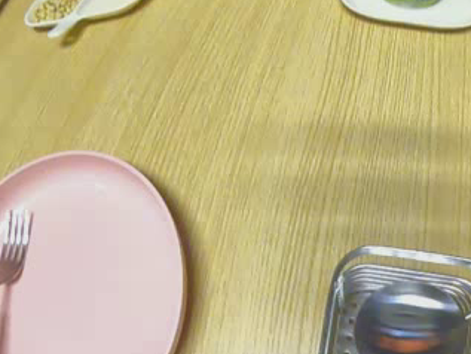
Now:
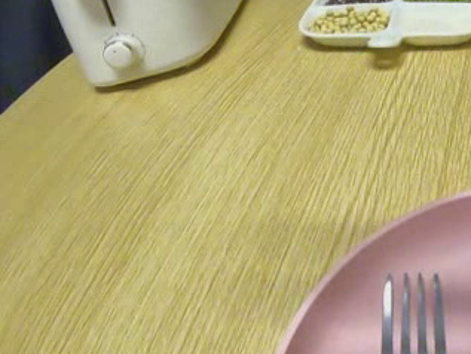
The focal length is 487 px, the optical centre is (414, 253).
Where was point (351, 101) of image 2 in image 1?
[36, 79]
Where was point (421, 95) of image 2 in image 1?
[76, 68]
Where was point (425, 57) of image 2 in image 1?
[97, 29]
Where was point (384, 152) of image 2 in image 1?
[35, 121]
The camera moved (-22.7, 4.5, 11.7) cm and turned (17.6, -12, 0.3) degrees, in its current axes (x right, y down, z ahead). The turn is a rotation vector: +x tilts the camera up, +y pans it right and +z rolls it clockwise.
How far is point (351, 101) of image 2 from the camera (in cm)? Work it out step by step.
In image 1: (36, 79)
Lens distortion: too large to triangulate
Depth ≈ 29.9 cm
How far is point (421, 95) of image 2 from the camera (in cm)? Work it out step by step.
In image 1: (76, 68)
Lens distortion: too large to triangulate
Depth ≈ 29.9 cm
